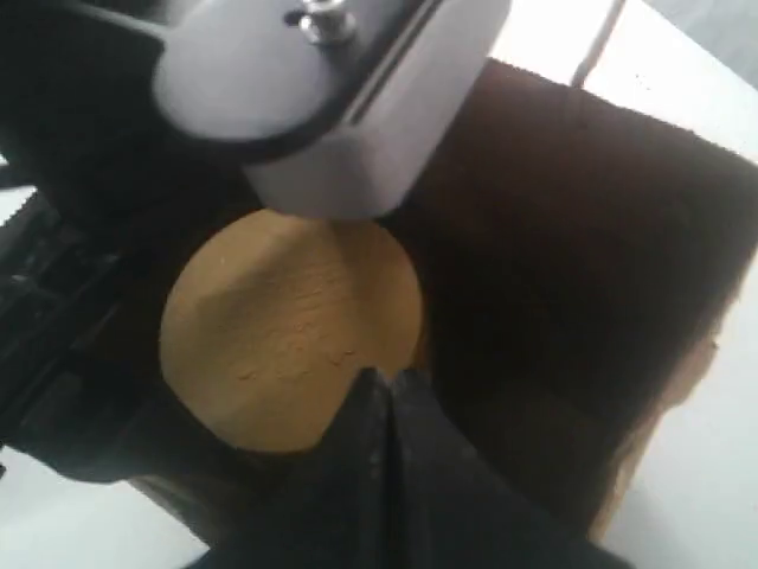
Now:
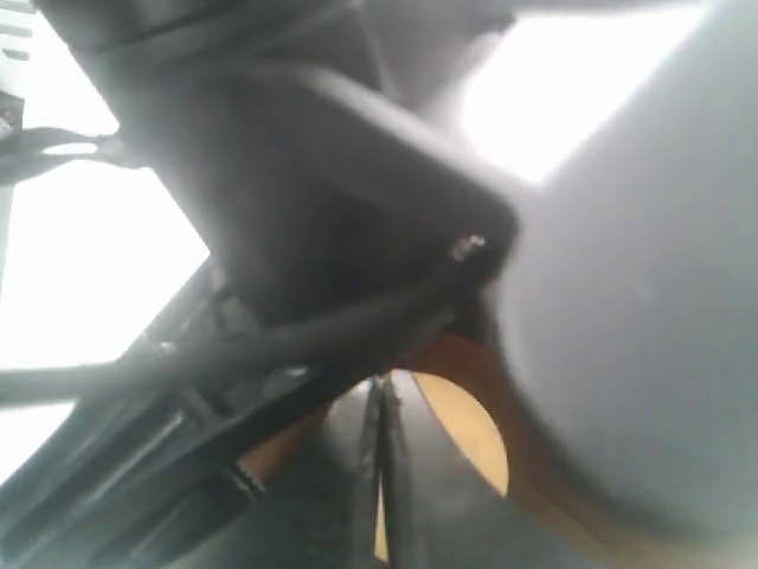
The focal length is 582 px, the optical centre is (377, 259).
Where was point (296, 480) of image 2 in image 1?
on the gripper
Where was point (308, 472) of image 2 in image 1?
on the gripper
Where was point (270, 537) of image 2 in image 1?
on the gripper
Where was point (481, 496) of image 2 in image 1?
on the gripper
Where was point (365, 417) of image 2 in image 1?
on the gripper
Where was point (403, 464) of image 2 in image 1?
on the gripper
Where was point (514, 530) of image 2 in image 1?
on the gripper
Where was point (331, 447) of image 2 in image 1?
on the gripper
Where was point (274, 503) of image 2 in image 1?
on the gripper
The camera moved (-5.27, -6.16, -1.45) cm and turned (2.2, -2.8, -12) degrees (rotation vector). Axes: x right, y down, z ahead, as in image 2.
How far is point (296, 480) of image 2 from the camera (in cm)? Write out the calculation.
In image 1: it moves with the camera, so can't triangulate
Depth by eye ≈ 7.7 cm
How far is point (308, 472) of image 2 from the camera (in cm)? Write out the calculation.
In image 1: it moves with the camera, so can't triangulate
Depth by eye ≈ 7.9 cm
